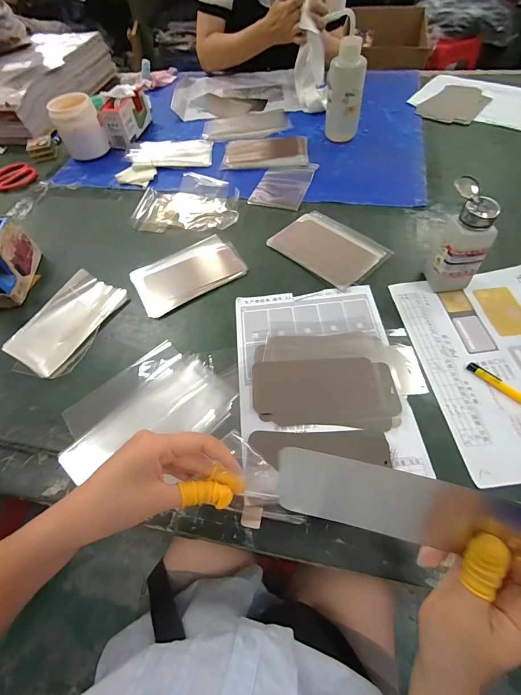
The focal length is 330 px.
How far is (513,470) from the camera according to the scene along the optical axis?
35.4 cm

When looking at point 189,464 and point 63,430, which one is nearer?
point 189,464

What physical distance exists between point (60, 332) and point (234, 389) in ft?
0.949

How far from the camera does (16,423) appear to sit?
429mm

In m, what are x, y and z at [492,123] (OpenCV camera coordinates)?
(0.514, -0.497, 0.723)

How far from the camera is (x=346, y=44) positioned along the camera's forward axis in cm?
61.1

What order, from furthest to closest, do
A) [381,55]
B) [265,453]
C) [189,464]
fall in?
[381,55]
[265,453]
[189,464]

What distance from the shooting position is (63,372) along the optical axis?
0.462m

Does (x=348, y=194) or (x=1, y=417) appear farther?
(x=348, y=194)

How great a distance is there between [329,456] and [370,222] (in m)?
0.423

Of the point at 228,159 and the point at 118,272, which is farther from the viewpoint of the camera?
the point at 228,159

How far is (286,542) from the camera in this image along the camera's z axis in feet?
1.145

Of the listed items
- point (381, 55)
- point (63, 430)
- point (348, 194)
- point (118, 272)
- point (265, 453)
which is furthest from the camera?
point (381, 55)

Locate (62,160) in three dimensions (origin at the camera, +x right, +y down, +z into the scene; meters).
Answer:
(-0.488, -0.460, 0.804)

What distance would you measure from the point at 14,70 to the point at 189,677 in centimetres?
131.0

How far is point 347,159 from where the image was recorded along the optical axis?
69.5 cm

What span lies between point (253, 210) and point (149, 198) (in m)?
0.214

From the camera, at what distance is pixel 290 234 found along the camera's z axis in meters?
0.577

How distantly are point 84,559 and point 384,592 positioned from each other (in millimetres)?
979

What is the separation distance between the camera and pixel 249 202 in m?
0.644

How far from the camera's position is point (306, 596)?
462 millimetres

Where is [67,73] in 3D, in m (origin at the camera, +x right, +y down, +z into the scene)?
(-0.519, -0.740, 0.880)

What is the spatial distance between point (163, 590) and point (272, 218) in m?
0.616
